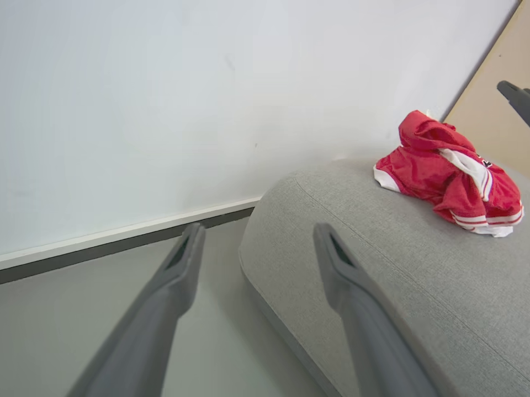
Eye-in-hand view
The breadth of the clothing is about 4.5 inches.
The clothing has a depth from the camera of 15.8 inches.
